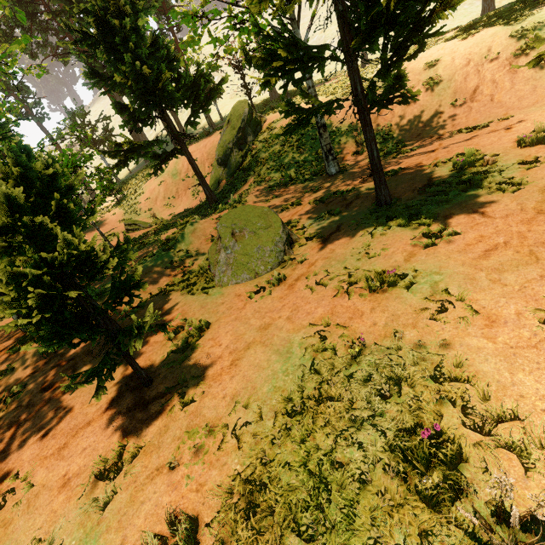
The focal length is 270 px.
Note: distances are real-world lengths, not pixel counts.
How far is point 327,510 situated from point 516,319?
3032mm

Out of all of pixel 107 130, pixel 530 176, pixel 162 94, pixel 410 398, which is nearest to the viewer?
pixel 410 398

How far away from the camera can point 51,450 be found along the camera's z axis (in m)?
4.47

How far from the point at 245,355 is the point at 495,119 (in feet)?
45.2

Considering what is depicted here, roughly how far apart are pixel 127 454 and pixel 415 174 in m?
10.1

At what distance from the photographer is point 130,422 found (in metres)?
4.30

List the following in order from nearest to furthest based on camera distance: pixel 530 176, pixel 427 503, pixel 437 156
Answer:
pixel 427 503
pixel 530 176
pixel 437 156

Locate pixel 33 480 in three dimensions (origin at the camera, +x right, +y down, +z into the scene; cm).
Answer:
(-355, 310, 405)

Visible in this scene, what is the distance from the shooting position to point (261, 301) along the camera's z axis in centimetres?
598

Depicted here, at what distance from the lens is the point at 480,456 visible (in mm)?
2354

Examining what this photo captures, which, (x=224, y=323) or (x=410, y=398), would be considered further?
(x=224, y=323)

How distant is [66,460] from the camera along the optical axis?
4.14 meters

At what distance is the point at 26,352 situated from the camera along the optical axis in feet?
27.2

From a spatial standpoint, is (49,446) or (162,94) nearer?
(49,446)

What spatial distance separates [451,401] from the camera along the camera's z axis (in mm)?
2795

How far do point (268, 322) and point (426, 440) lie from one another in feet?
10.2

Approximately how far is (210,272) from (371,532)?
710 cm

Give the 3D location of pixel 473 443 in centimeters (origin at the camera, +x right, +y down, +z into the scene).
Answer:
(179, 152, 243)

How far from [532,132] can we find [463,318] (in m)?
7.23

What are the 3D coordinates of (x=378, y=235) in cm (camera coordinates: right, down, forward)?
(252, -88, 647)

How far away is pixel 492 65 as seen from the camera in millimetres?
12367

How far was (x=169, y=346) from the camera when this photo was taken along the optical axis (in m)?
5.81
